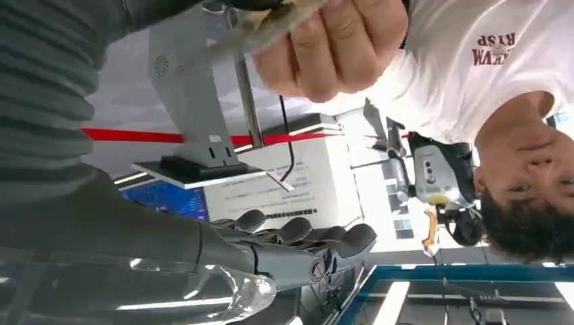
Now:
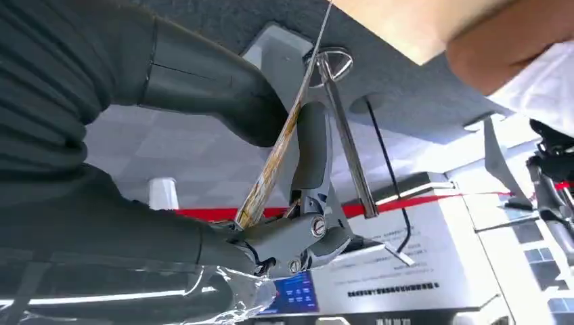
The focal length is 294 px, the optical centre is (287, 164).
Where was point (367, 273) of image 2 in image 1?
[259, 201]
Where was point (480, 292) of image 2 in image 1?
[347, 215]
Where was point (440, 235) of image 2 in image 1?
[323, 169]
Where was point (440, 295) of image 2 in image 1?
[316, 219]
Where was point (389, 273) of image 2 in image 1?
[278, 201]
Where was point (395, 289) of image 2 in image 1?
[282, 215]
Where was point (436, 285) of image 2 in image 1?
[314, 211]
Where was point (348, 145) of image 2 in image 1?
[243, 80]
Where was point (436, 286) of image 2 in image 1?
[315, 211]
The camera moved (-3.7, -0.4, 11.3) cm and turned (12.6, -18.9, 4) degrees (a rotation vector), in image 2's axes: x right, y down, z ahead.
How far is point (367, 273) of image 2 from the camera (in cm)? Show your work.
In image 1: (259, 201)
Lens distortion: small
With the camera's turn undone = (259, 201) rotated by (-12.6, 18.9, -4) degrees = (364, 271)
Parallax in x = 364 - 367 = -3 px, too small to triangulate
Depth ≈ 565.8 cm
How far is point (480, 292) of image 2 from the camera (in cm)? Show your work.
In image 1: (347, 215)
Lens distortion: small
With the camera's turn undone = (347, 215) rotated by (-12.6, 18.9, -4) degrees = (476, 290)
Parallax in x = 476 - 480 = -4 px, too small to triangulate
Depth ≈ 440.2 cm
